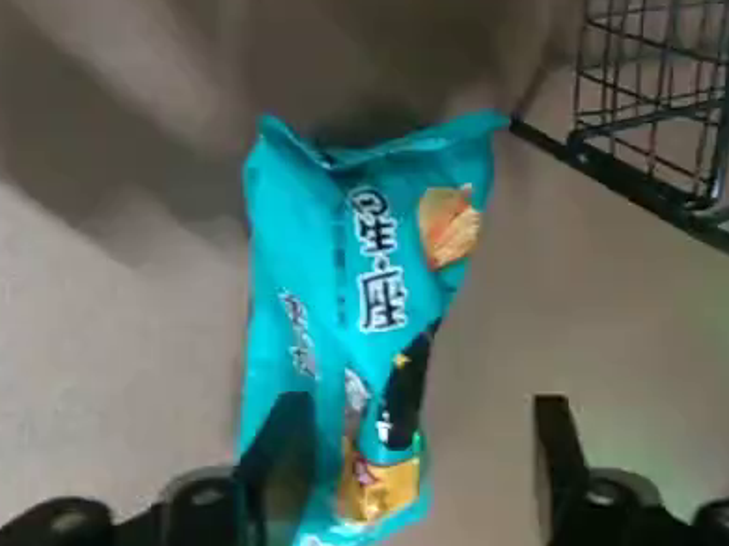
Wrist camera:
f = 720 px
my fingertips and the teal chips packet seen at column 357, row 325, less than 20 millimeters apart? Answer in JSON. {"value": false}
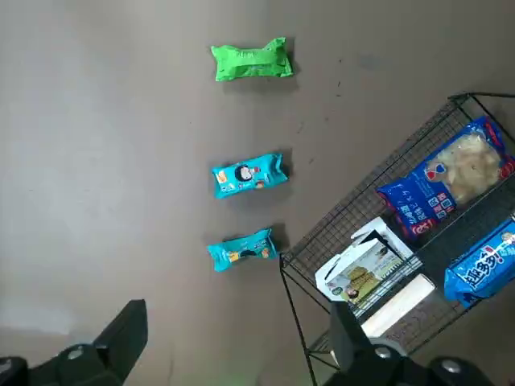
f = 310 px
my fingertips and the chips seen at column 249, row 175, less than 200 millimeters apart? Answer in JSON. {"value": false}
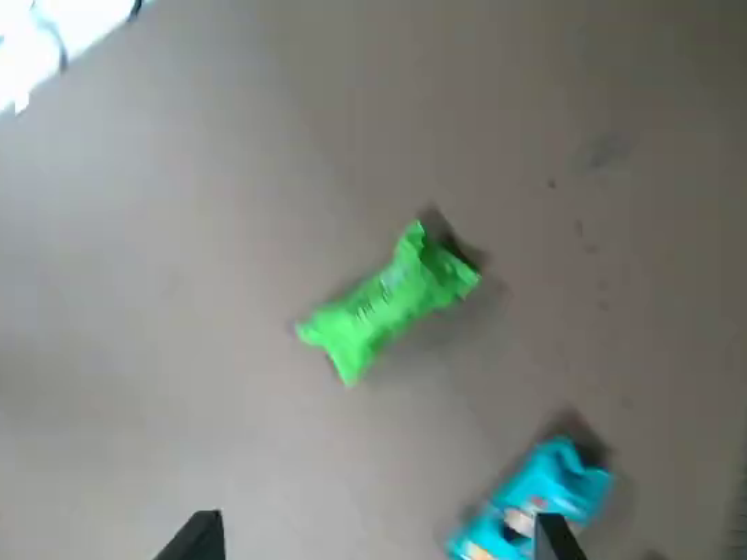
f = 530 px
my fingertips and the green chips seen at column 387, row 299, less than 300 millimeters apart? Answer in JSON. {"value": true}
